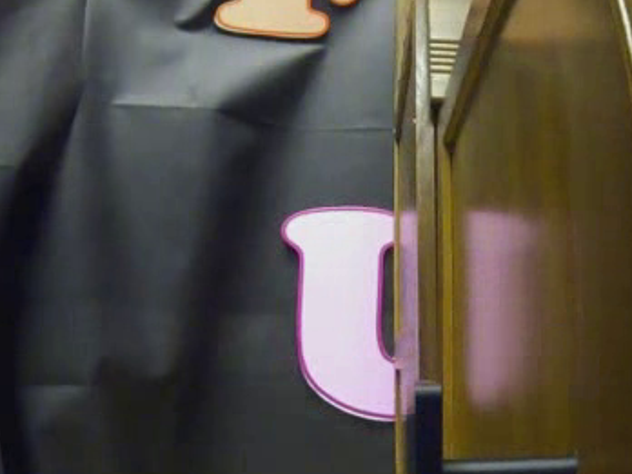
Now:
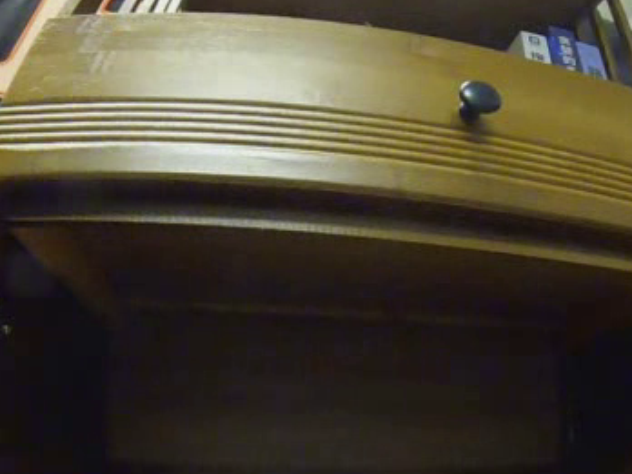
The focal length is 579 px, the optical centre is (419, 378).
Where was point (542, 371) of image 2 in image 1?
out of view
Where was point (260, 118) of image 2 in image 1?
out of view
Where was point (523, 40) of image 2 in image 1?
out of view
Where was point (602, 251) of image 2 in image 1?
out of view
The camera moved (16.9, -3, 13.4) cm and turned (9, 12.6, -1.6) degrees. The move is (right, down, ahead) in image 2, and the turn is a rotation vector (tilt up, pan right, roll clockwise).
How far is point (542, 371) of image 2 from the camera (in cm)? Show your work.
In image 1: out of view, so can't triangulate
Estimated depth ≈ 66.5 cm
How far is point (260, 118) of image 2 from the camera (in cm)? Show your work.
In image 1: out of view, so can't triangulate
Estimated depth ≈ 27.0 cm
